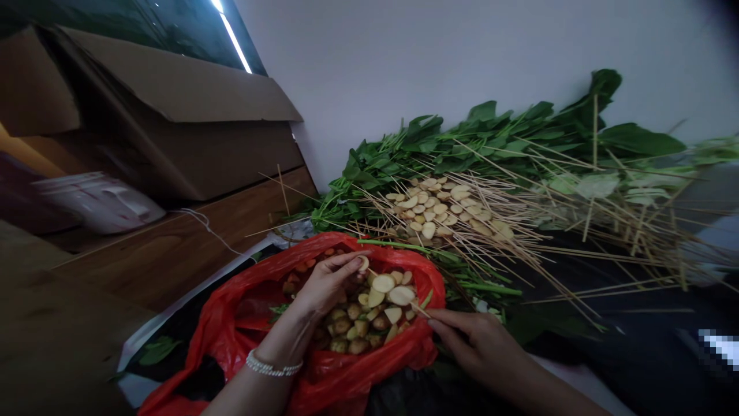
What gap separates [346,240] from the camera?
385mm

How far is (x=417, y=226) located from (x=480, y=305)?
0.201m

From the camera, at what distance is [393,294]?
0.830 feet

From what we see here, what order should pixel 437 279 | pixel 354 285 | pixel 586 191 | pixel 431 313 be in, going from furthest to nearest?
pixel 586 191, pixel 354 285, pixel 437 279, pixel 431 313

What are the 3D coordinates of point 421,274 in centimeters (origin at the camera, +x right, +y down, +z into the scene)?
(7.8, 14.5, 30.7)

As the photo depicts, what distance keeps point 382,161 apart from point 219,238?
1.494ft

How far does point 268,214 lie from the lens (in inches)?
20.20

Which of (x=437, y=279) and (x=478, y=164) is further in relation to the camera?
(x=478, y=164)

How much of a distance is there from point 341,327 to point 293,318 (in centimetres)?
7.9

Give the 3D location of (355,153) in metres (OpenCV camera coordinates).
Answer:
(-0.053, -0.191, 0.458)

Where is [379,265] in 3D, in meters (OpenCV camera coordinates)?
(0.007, 0.151, 0.374)

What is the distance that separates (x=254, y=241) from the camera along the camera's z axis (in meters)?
0.487

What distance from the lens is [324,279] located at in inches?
10.25

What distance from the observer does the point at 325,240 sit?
1.260ft

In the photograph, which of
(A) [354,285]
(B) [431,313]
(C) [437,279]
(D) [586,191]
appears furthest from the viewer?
(D) [586,191]

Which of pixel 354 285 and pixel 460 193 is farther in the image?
pixel 460 193

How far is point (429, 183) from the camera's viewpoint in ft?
1.364

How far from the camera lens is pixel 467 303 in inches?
11.47

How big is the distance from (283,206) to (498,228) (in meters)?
0.552

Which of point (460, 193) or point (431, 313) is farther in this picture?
point (460, 193)

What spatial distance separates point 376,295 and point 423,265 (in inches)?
3.95

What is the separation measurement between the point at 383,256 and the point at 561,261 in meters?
0.357

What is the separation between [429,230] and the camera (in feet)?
1.222
